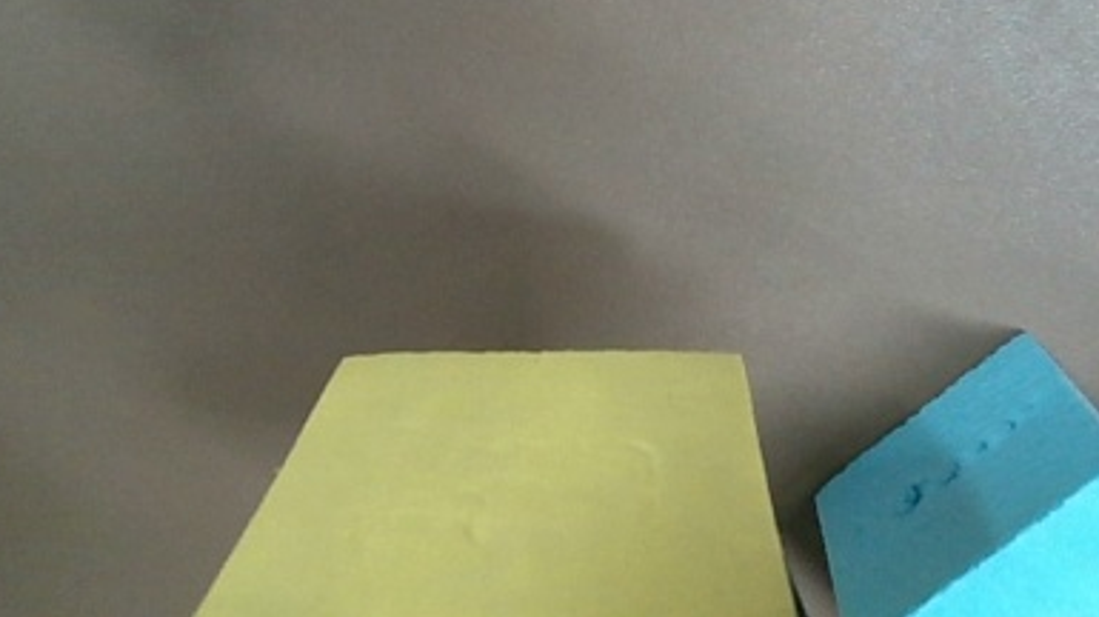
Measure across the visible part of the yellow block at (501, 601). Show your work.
Real span ≈ 5.9 cm
Edge pixels: (206, 601), (789, 601)
Span in pixels = 789 - 206 = 583 px
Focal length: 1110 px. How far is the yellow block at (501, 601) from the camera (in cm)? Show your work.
Depth = focal length * real span / span in pixels = 1110 * 5.9 / 583 = 11.2 cm
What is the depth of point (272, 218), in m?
0.242
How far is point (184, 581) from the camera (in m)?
0.262
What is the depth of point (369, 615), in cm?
11.0
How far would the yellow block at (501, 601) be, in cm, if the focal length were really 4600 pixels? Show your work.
Depth = focal length * real span / span in pixels = 4600 * 5.9 / 583 = 46.6 cm
